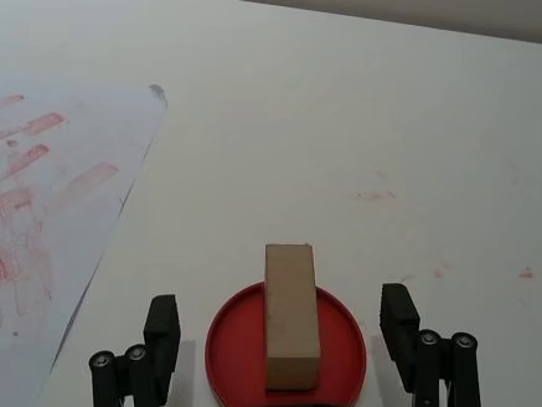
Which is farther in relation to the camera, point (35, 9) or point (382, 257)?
point (35, 9)

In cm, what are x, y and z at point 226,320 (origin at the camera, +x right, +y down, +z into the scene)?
(-1.8, 4.8, 20.5)

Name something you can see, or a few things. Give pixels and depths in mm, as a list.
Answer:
- stamp (290, 297): 184 mm

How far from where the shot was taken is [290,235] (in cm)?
24.3

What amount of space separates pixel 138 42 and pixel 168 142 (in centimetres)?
10.6

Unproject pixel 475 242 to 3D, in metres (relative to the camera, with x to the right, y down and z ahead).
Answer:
(0.102, 0.019, 0.244)

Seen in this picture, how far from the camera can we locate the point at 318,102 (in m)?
0.31

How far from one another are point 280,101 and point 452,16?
0.16 m

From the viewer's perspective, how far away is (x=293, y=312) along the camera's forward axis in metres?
0.18

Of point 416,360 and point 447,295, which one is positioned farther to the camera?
point 447,295

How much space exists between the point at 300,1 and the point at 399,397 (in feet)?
1.00

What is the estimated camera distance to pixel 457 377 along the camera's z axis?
0.14 meters

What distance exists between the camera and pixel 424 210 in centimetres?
25.7

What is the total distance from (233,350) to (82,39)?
0.845 feet

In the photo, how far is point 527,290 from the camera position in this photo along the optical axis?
0.23 meters

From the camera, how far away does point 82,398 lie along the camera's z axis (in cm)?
18.9

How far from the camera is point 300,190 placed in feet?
0.86
